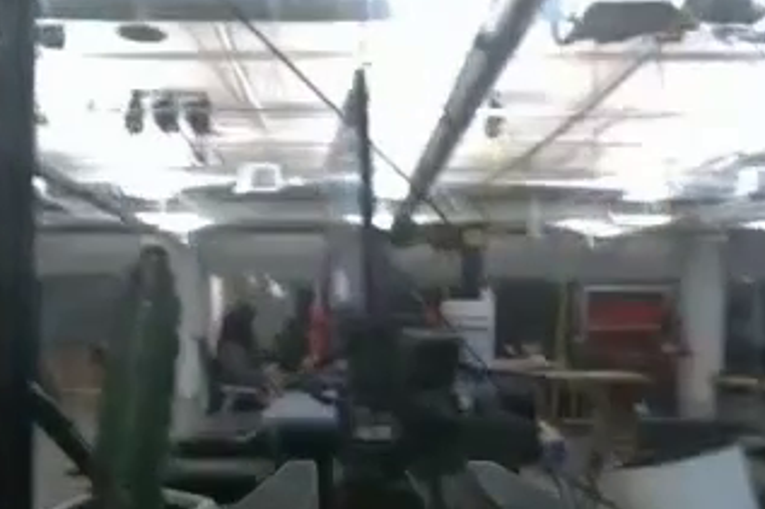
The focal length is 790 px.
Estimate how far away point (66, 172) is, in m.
4.563
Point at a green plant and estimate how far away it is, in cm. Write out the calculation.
Pixel: (146, 338)
Endpoints: (105, 383), (173, 387)
Apparent size = √((173 - 105)² + (387 - 383)²) = 68 px
Actual size ≈ 5.7 cm
Depth = focal length × actual size / apparent size = 790 × 5.7 / 68 = 66.2 cm
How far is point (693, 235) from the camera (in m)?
4.646
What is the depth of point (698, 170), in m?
4.631
